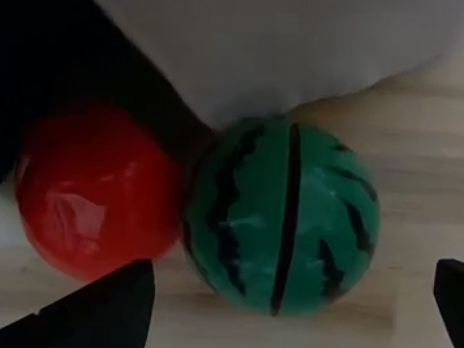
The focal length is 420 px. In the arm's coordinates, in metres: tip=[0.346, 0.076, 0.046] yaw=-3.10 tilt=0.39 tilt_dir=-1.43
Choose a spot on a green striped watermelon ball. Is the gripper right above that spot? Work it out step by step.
Green striped watermelon ball: pixel (279, 217)
Spot straight below the gripper: (297, 283)
Error right in the image ~ -0.004 m
Error up in the image ~ 0.017 m
Image right, in the arm's axes = (cos(yaw), sin(yaw)) = (cos(-3.10), sin(-3.10)) = (-0.999, -0.042)
Image up, in the arm's axes = (-sin(yaw), cos(yaw)) = (0.042, -0.999)
Move = error right * image right + error up * image up = -0.004 * (-0.999, -0.042) + 0.017 * (0.042, -0.999) = (0.005, -0.017) m
Goal = tip + move = (0.346, 0.076) + (0.005, -0.017) = (0.351, 0.059) m
Length of the move = sqrt(0.005**2 + (-0.017)**2) = 0.018 m
Lined up (within 0.02 m)? 0.018 < 0.02, so yes
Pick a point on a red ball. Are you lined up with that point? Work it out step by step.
Red ball: pixel (93, 185)
Spot straight below the gripper: (297, 283)
Error right in the image ~ -0.055 m
Error up in the image ~ 0.026 m
Image right, in the arm's axes = (cos(yaw), sin(yaw)) = (cos(-3.10), sin(-3.10)) = (-0.999, -0.042)
Image up, in the arm's axes = (-sin(yaw), cos(yaw)) = (0.042, -0.999)
Move = error right * image right + error up * image up = -0.055 * (-0.999, -0.042) + 0.026 * (0.042, -0.999) = (0.056, -0.024) m
Goal = tip + move = (0.346, 0.076) + (0.056, -0.024) = (0.402, 0.052) m
Length of the move = sqrt(0.056**2 + (-0.024)**2) = 0.061 m
Lined up (within 0.02 m)? 0.061 >= 0.02, so no
